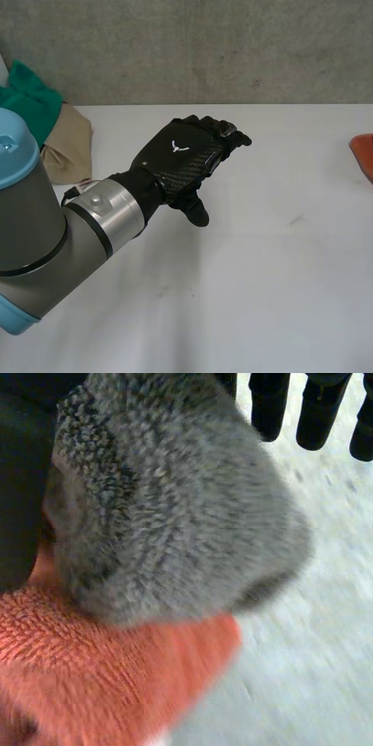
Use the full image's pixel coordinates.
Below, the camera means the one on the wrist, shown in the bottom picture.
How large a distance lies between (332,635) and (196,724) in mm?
259

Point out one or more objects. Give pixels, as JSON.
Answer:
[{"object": "grey cloth", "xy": [176, 507]}, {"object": "orange cloth", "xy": [47, 692]}]

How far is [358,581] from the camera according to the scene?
1.696 ft

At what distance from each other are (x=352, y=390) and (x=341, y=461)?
3.74 inches

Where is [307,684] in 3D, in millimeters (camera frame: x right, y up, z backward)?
(187, -192, -545)

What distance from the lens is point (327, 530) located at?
20.28 inches

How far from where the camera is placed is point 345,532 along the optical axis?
0.51 m

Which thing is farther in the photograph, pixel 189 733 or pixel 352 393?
pixel 189 733

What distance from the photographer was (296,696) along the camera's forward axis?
0.55 m

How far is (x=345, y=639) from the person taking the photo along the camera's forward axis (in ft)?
1.74

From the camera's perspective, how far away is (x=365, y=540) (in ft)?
1.67

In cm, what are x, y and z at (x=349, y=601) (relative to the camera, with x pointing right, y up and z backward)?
(24.1, -6.2, -52.2)

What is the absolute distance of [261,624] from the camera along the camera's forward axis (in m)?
0.54

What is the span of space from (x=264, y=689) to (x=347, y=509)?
29.8 cm

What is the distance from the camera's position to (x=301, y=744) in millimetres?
557

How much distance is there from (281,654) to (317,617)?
3.11 inches
